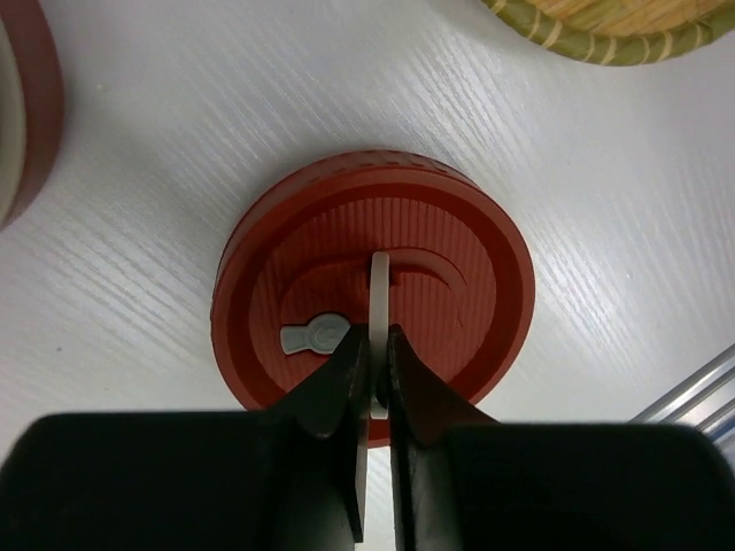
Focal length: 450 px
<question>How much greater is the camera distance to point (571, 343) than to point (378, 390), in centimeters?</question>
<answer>11.9cm</answer>
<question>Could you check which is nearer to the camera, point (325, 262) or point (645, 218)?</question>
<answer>point (325, 262)</answer>
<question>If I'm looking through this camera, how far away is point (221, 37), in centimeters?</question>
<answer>13.2cm</answer>
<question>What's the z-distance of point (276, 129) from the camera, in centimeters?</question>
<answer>14.7cm</answer>
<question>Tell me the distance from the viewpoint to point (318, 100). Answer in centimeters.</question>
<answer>14.7cm</answer>
